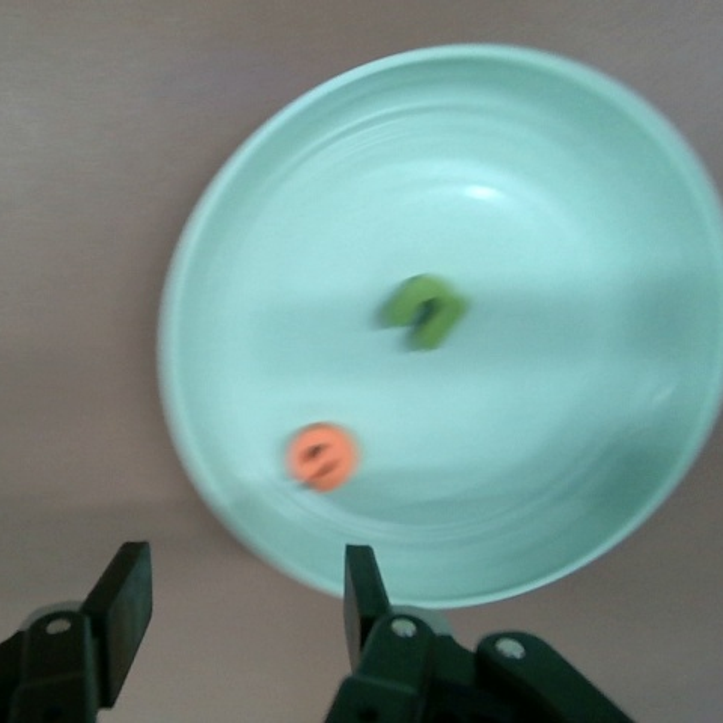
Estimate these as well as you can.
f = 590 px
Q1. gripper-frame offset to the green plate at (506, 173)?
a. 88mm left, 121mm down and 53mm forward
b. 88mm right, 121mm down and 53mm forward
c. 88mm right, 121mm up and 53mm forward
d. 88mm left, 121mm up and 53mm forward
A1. c.

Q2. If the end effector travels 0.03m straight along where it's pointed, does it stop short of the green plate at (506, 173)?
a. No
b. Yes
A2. b.

